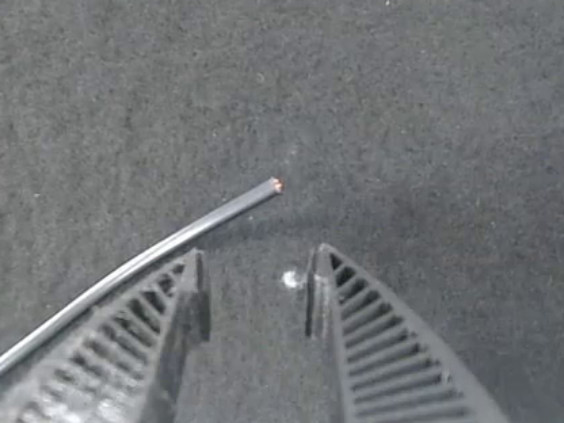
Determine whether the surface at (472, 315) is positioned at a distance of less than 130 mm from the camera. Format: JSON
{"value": false}
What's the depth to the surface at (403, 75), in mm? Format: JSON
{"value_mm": 191}
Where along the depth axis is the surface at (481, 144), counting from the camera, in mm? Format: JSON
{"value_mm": 182}
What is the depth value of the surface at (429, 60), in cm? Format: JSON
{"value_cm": 19.1}
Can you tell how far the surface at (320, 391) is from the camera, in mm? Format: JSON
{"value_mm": 168}
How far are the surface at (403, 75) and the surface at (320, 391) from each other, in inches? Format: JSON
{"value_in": 3.8}
